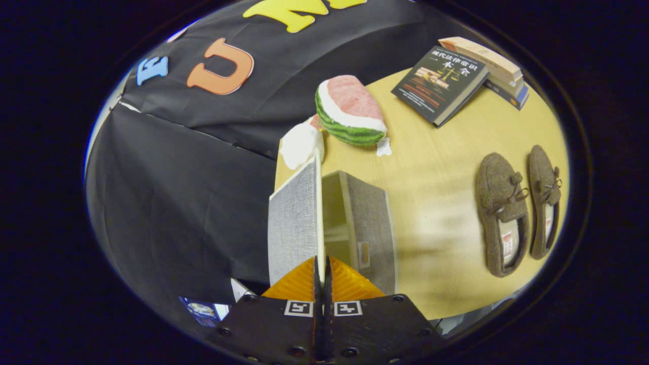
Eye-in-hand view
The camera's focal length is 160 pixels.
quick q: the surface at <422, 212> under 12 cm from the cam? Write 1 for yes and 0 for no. 0
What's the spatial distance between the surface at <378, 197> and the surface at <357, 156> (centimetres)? roughly 18.0 cm
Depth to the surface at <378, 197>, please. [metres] roughly 0.291 m
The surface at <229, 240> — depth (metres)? roughly 0.818 m
